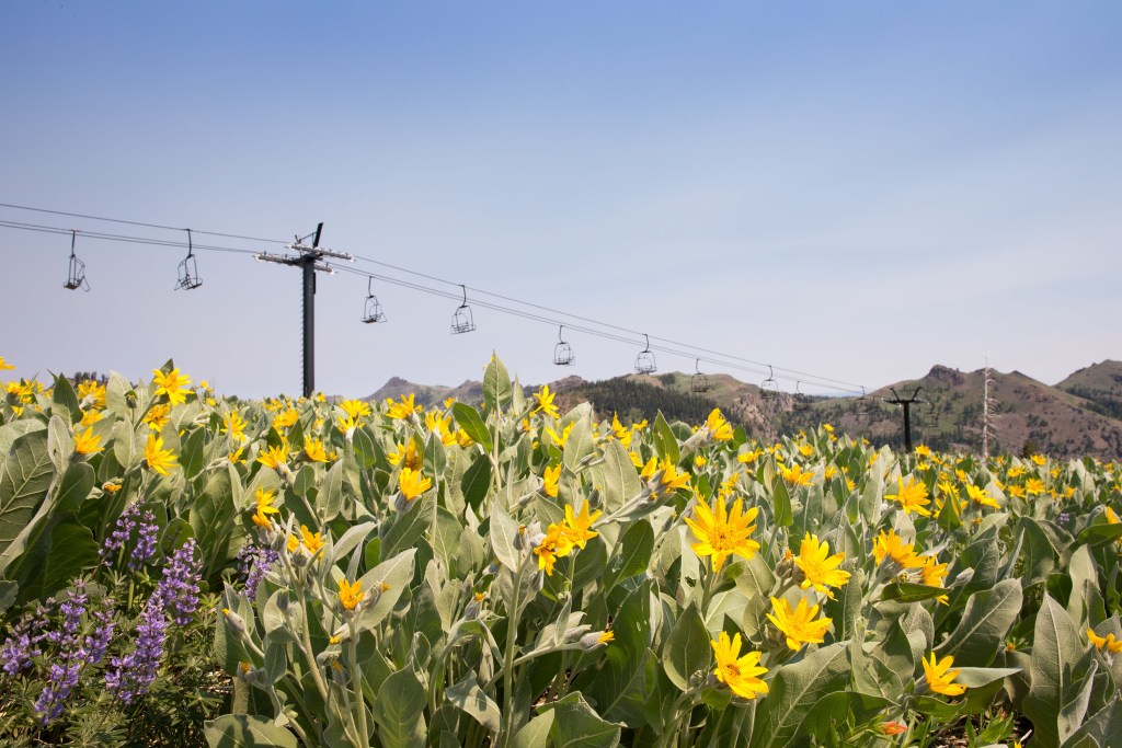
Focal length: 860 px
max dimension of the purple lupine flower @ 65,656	0.18 m
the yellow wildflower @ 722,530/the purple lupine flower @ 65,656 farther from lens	the purple lupine flower
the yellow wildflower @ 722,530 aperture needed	0.07 m
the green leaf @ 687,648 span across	0.04 m
